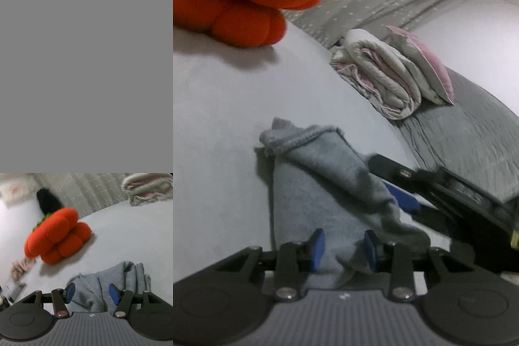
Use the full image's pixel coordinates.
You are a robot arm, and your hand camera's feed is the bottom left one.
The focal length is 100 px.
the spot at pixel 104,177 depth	144.9 centimeters.
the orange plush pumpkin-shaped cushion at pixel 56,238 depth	38.6 centimeters.
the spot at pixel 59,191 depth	189.6 centimeters.
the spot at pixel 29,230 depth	185.9 centimeters.
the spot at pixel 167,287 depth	14.4 centimeters.
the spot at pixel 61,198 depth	201.8 centimeters.
